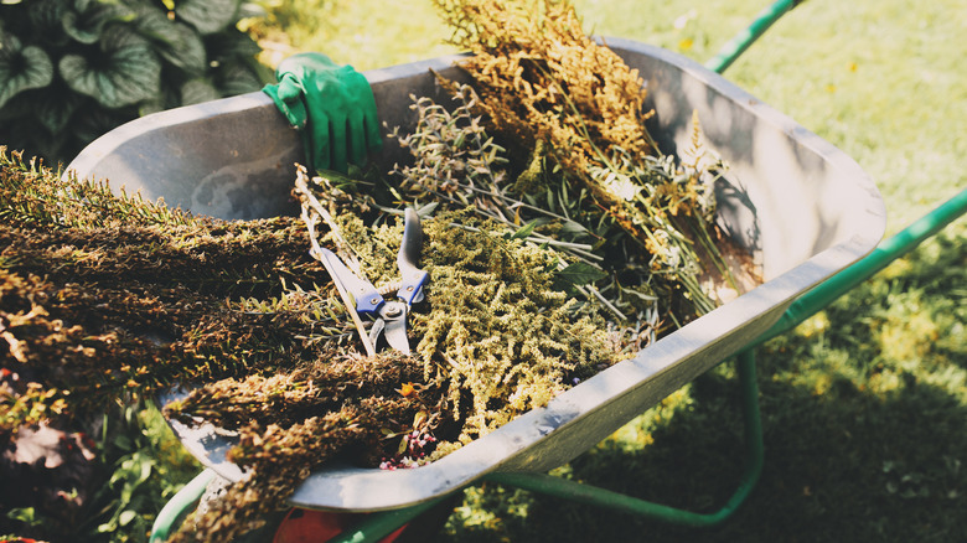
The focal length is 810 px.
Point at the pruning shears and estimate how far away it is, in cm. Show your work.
Pixel: (376, 296)
Edge pixels: (371, 355), (407, 208)
Size in pixels = sqrt((407 - 371)**2 + (355 - 208)**2) = 151 px
True size ~ 15.8 cm
Depth = focal length * true size / size in pixels = 810 * 15.8 / 151 = 84.8 cm
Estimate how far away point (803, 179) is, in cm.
98.1
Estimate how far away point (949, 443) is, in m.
1.253
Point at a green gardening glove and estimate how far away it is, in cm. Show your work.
Pixel: (327, 109)
Edge pixels: (290, 57), (362, 163)
Size in pixels = sqrt((362 - 290)**2 + (163 - 57)**2) = 128 px
True size ~ 15.7 cm
Depth = focal length * true size / size in pixels = 810 * 15.7 / 128 = 99.4 cm
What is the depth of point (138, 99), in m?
1.289
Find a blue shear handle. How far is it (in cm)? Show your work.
Pixel: (410, 259)
Edge pixels: (410, 207), (410, 304)
Size in pixels = 304 - 207 = 97 px
True size ~ 10.6 cm
Depth = focal length * true size / size in pixels = 810 * 10.6 / 97 = 88.5 cm
